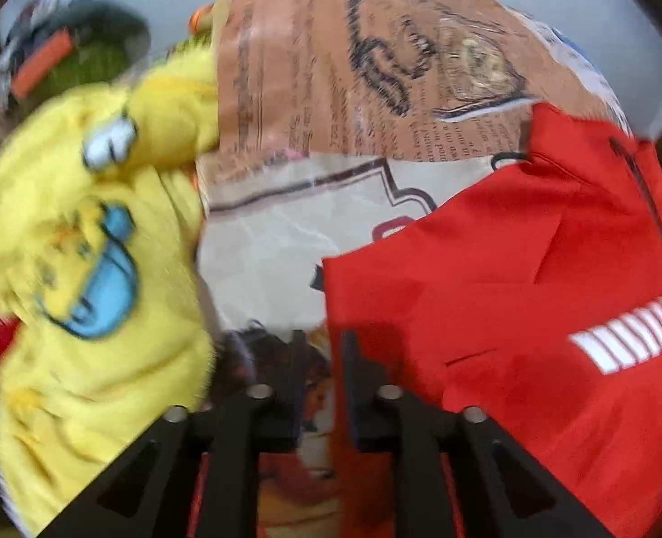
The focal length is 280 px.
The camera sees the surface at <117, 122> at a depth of 4 in.
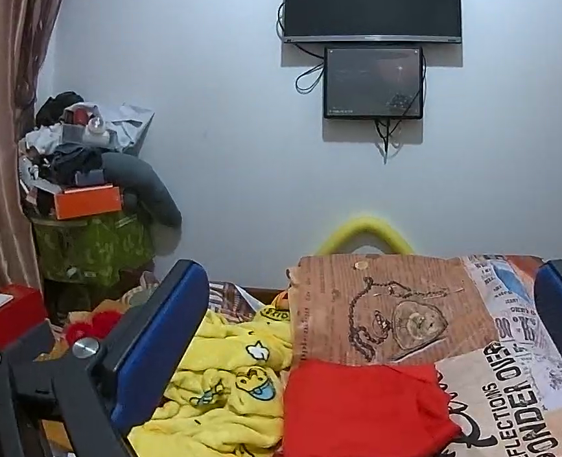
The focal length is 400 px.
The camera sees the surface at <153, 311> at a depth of 4 in.
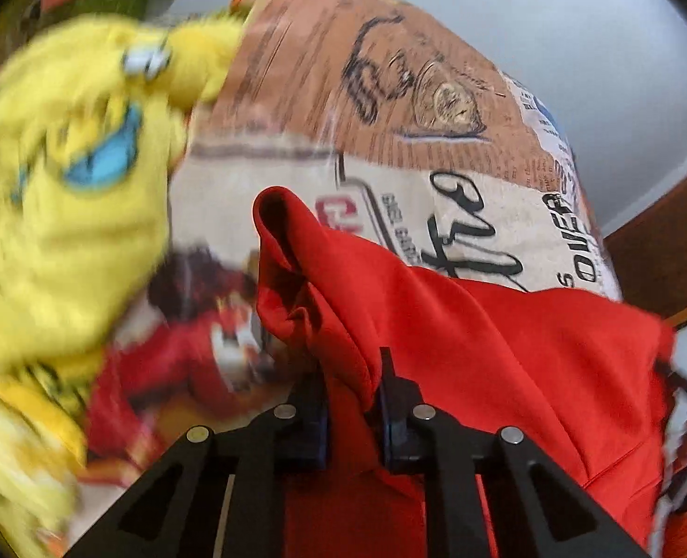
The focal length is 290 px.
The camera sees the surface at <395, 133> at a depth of 11 in.
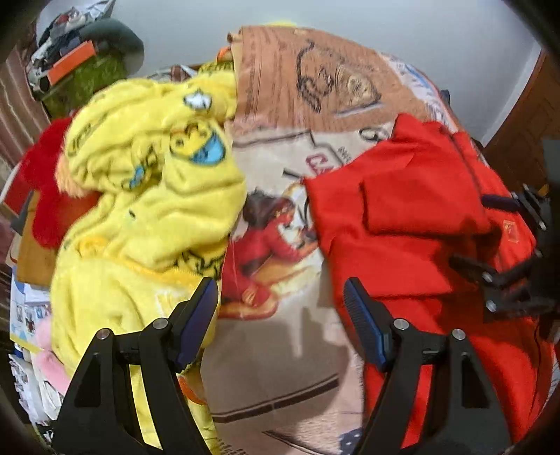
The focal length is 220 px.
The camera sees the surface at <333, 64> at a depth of 14 in.
